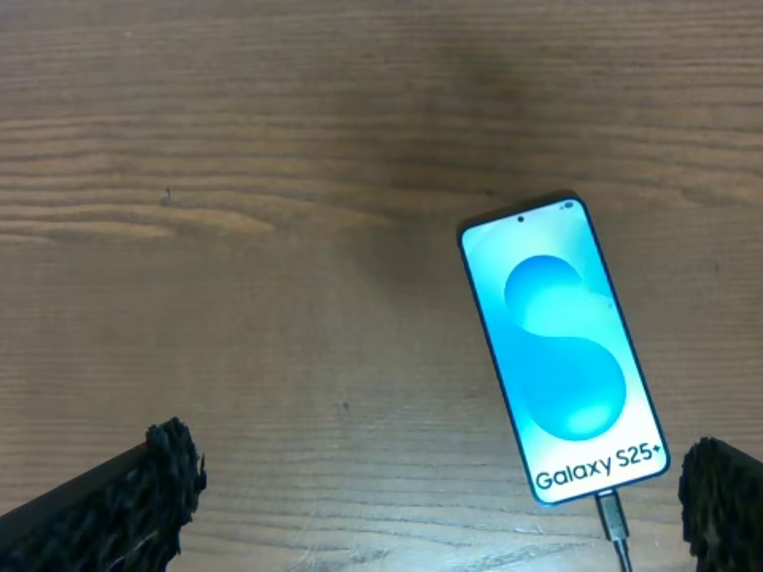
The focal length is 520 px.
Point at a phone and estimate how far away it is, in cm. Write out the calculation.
Location: (592, 445)
Endpoints: (497, 367), (626, 328)
Span in the image = √((626 - 497)² + (367 - 328)²) = 135 px
Real span ≈ 7.4 cm
Distance from the camera = focal length · real span / span in the image = 520 · 7.4 / 135 = 28.5 cm
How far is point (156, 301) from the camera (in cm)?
30.6
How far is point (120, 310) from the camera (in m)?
0.306
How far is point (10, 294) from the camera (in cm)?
31.0
